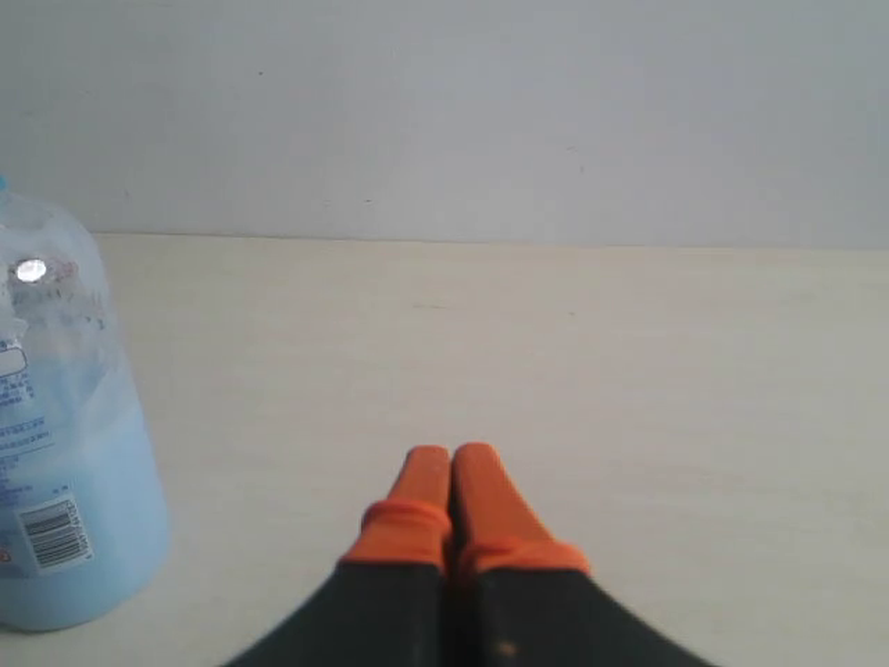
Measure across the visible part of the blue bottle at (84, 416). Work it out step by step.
Physical size ≈ 17.9 cm
Edges: (84, 228), (84, 621)
Apparent size = 621 - 228 = 393 px
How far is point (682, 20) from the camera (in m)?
0.580
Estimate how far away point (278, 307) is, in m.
0.579
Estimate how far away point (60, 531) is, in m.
0.289
